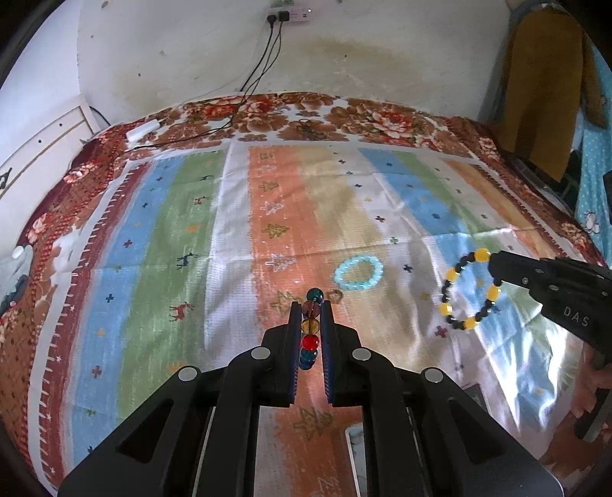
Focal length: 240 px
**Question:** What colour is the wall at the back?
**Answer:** The wall is off-white.

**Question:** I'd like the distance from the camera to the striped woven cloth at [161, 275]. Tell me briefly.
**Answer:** Around 295 mm.

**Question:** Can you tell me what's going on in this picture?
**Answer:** A black gripper holds a string of colourful beads above a cloth-covered surface, while another black tool at the right holds up a second beaded loop.

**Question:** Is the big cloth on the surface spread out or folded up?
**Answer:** Spread out

